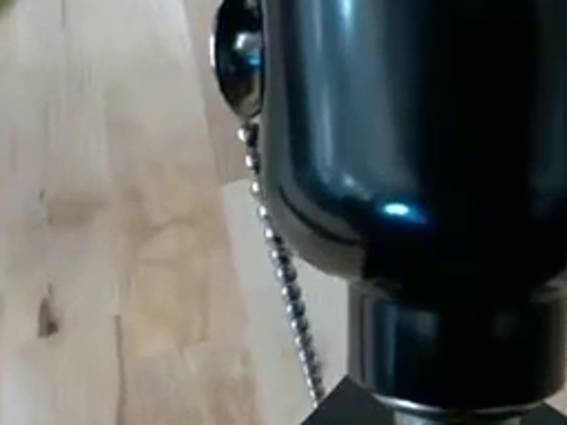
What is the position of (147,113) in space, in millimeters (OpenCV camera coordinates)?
(-59, -43, 328)

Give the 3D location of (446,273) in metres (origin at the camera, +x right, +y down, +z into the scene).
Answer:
(0.014, 0.005, 0.059)

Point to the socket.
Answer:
(464,89)

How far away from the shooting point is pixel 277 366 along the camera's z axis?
0.773ft

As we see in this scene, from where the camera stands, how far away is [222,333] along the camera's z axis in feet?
0.816

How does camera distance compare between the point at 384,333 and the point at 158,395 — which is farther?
the point at 158,395

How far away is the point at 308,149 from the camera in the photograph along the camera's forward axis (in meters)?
0.064

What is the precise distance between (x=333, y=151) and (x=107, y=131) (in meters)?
0.279

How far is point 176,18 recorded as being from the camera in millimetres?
370

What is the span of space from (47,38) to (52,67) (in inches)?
0.96

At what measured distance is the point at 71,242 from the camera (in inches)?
11.40

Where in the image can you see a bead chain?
(289, 295)

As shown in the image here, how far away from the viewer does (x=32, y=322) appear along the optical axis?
269mm

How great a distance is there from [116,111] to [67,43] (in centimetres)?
6.5

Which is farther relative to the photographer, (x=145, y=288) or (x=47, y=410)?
(x=145, y=288)

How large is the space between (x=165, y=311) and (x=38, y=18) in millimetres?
209

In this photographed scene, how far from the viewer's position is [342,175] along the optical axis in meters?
0.062

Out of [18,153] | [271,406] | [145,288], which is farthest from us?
[18,153]

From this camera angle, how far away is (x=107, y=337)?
258 millimetres
